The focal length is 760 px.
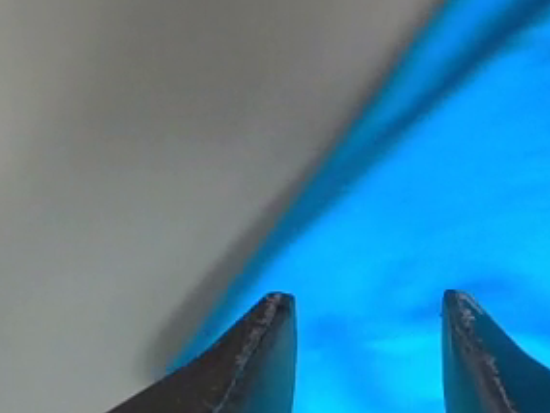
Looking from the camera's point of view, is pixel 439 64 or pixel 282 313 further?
pixel 439 64

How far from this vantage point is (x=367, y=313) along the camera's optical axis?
0.205 metres

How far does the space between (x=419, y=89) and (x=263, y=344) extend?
0.315 ft

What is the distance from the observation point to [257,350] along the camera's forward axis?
0.365ft

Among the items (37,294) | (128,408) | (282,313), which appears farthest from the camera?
(37,294)

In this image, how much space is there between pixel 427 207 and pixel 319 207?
0.094ft

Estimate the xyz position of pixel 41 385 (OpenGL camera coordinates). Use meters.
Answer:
(-0.061, -0.047, -0.207)

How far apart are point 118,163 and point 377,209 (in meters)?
0.066

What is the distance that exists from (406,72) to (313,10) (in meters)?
0.027

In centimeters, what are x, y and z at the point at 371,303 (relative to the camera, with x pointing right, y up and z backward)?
(2.7, -2.7, -20.4)

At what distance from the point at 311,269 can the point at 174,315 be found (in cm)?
3.8

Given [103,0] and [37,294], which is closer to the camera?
[103,0]

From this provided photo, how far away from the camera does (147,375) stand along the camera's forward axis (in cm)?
20.9

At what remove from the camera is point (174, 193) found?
0.632 ft

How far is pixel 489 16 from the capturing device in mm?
182

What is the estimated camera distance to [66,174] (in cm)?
18.9

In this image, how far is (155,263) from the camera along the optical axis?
7.81 inches

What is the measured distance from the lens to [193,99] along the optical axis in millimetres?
185

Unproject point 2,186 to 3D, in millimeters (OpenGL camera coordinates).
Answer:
(-64, 5, -188)

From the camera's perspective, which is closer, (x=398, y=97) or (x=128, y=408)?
(x=128, y=408)

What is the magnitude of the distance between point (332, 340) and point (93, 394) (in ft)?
0.217

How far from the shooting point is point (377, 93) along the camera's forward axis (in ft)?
0.618

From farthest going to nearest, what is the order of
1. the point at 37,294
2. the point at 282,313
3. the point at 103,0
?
the point at 37,294, the point at 103,0, the point at 282,313
